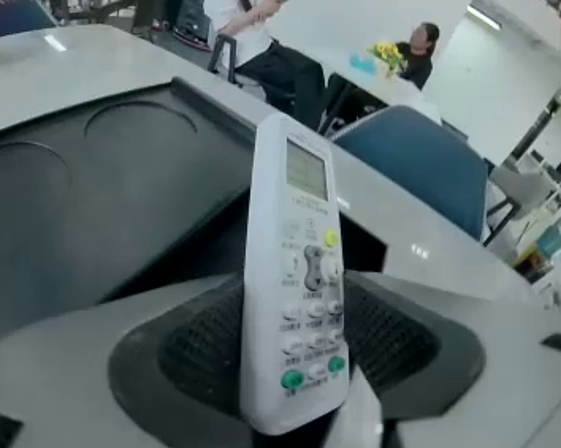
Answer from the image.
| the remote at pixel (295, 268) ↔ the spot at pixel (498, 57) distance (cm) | 512 |
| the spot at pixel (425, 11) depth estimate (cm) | 147 |
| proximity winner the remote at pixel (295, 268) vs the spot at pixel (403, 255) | remote at pixel (295, 268) |
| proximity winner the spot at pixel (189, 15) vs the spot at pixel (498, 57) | spot at pixel (189, 15) |
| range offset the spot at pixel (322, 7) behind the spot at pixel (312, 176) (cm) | 165 |
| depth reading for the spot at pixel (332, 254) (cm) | 12 |
